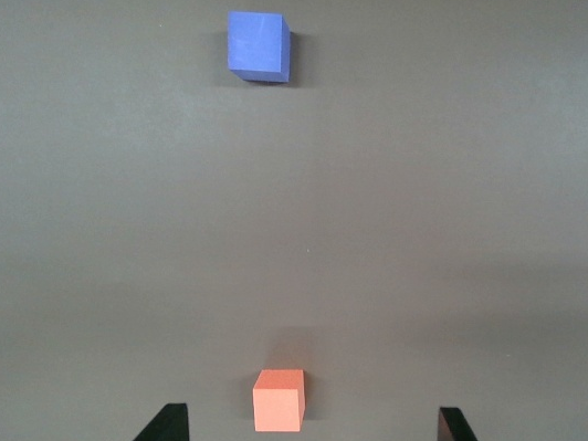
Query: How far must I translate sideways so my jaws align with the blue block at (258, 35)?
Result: left: 82 mm
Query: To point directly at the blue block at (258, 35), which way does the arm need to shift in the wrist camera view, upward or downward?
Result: up
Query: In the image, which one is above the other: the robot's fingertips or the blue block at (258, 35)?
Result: the blue block at (258, 35)
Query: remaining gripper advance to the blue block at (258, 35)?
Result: roughly 337 mm
